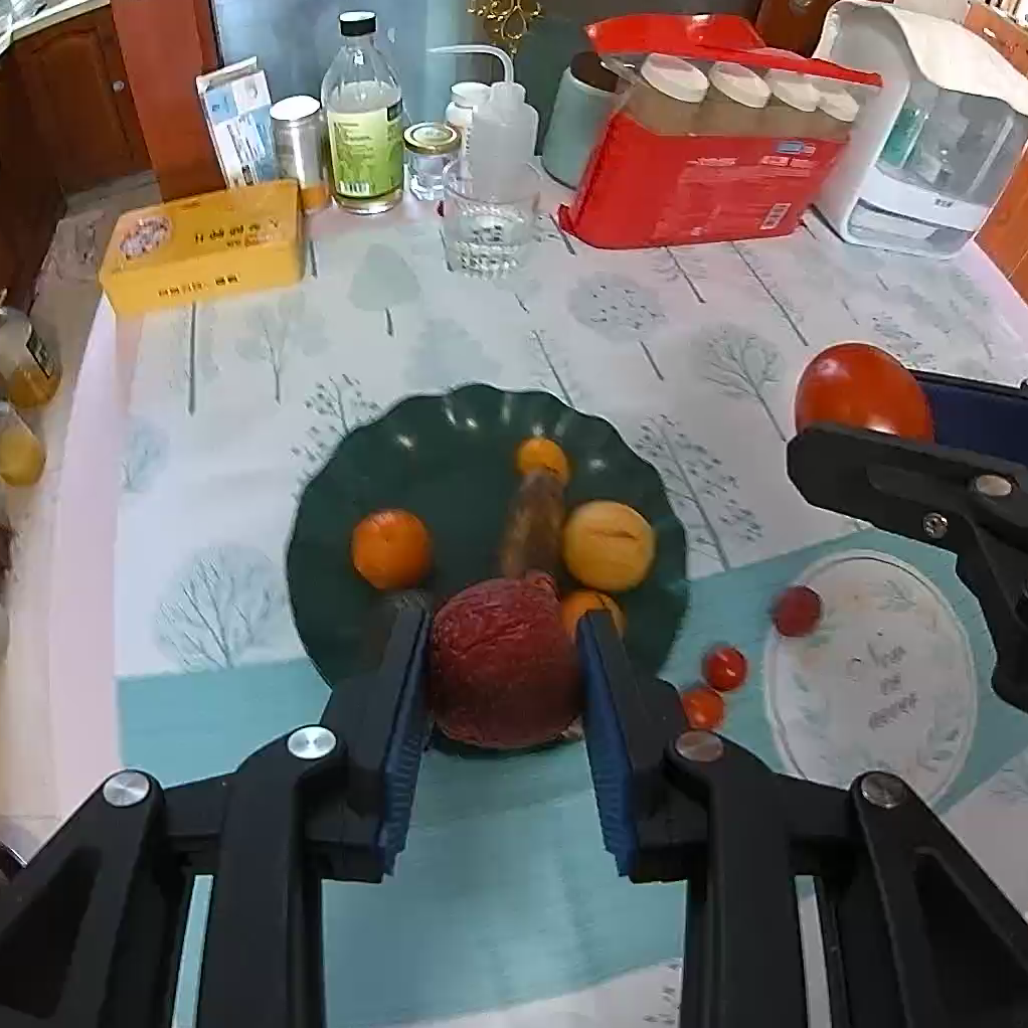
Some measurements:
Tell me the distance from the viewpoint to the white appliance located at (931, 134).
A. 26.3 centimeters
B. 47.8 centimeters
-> B. 47.8 centimeters
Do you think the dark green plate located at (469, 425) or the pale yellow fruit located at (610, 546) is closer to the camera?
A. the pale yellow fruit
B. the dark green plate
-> A. the pale yellow fruit
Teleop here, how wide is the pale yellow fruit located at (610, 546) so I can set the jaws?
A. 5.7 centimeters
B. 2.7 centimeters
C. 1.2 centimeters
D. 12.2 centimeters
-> A. 5.7 centimeters
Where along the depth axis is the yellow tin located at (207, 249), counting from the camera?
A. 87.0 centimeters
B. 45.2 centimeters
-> B. 45.2 centimeters
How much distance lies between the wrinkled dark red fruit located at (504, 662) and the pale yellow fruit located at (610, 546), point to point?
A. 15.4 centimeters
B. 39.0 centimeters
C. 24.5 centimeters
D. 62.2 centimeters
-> C. 24.5 centimeters
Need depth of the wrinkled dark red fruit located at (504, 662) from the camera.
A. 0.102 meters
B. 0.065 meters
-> A. 0.102 meters
